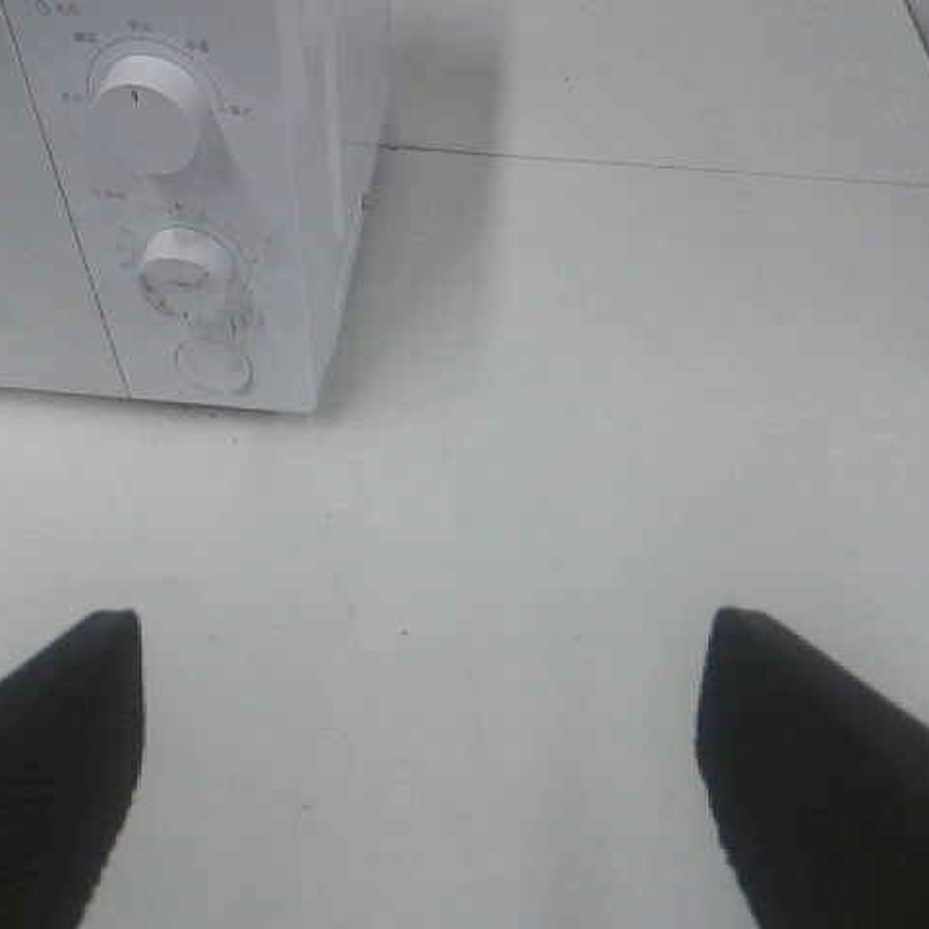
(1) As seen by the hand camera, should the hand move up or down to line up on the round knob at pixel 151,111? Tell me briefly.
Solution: Up from the camera's view.
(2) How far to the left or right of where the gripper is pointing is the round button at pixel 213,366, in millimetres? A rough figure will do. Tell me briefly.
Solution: I'd say 92 mm to the left.
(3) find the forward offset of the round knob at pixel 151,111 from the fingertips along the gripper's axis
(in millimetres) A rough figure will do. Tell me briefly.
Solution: About 245 mm, forward only.
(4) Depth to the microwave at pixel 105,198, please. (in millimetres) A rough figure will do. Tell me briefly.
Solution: That's 380 mm.
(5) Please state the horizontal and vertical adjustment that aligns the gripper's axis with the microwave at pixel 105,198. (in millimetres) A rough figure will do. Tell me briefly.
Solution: I'd say 119 mm to the left and 20 mm up.
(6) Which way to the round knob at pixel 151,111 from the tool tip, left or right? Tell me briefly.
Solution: Left, I think.
